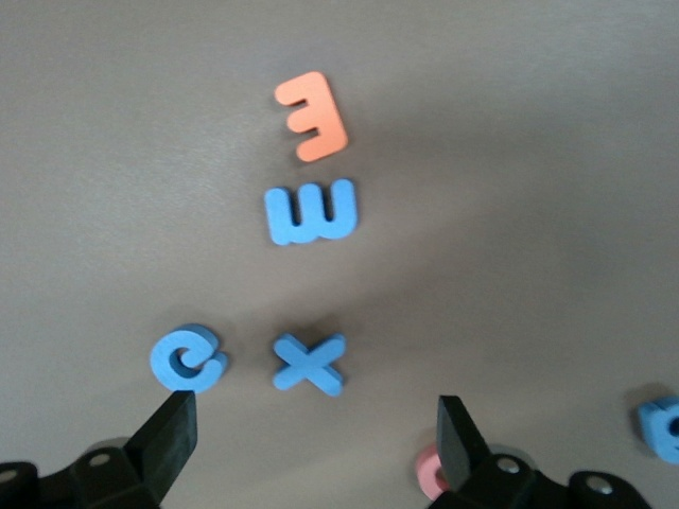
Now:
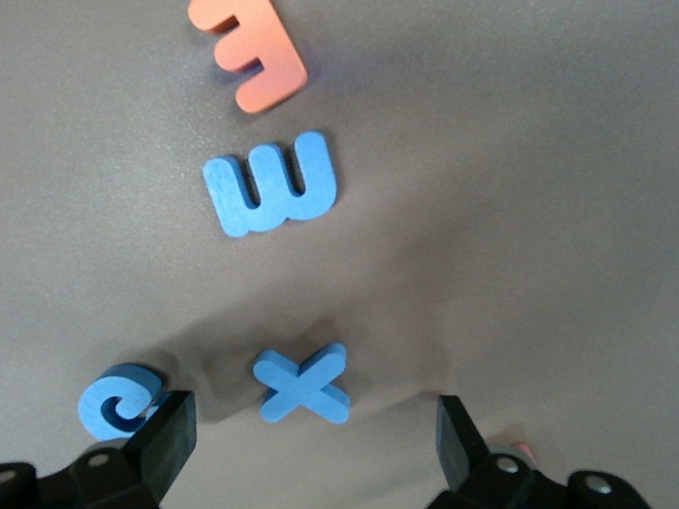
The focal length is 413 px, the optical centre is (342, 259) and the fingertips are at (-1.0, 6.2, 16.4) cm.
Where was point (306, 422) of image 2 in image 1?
[307, 392]
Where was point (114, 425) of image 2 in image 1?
[176, 372]
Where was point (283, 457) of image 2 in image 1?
[285, 420]
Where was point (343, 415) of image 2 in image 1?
[336, 389]
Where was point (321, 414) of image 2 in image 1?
[320, 386]
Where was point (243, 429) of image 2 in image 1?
[259, 393]
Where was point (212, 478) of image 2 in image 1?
[228, 432]
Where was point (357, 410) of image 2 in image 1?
[347, 387]
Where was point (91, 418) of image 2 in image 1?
[160, 363]
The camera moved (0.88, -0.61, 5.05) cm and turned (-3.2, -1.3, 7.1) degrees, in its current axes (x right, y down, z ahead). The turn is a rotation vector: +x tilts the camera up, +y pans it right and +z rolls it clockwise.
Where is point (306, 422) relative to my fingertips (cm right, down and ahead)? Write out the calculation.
In image 1: (307, 392)
Lens distortion: small
With the camera's turn undone = (307, 392) rotated by (3.2, 1.3, -7.1) degrees = (332, 370)
Shift in y = 370 - 422 = -52 px
Pixels from centre = 370 - 259 = 111 px
Depth = (focal length × move down - pixels from centre × move ahead) / shift = (413 × (-0.61) - 111 × 5.05) / (-52) = (-251.93 - 560.55) / (-52) = -812.48 / (-52) = 15.6 cm
Right of the camera = (x - centre x) × depth / focal length = (306 - 342) × 15.6 / 413 = -1.4 cm
Down from the camera = (y - centre y) × depth / focal length = (422 - 259) × 15.6 / 413 = 6.2 cm
Offset = (right, down, depth) - fingertips = (-1.4, 6.2, 15.6) - (-1.0, 6.2, 16.4) = (-0.4, 0.0, -0.8) cm
Would closing now pinch that exact spot? yes
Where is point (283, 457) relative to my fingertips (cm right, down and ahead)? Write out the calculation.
In image 1: (285, 420)
Lens distortion: small
With the camera's turn undone = (285, 420) rotated by (3.2, 1.3, -7.1) degrees = (314, 399)
Shift in y = 399 - 457 = -58 px
Pixels from centre = 399 - 259 = 140 px
Depth = (focal length × move down - pixels from centre × move ahead) / shift = (413 × (-0.61) - 140 × 5.05) / (-58) = (-251.93 - 707) / (-58) = -958.93 / (-58) = 16.5 cm
Right of the camera = (x - centre x) × depth / focal length = (283 - 342) × 16.5 / 413 = -2.4 cm
Down from the camera = (y - centre y) × depth / focal length = (457 - 259) × 16.5 / 413 = 7.9 cm
Offset = (right, down, depth) - fingertips = (-2.4, 7.9, 16.5) - (-1.0, 6.2, 16.4) = (-1.4, 1.7, 0.1) cm
Would closing now pinch that exact spot? maybe
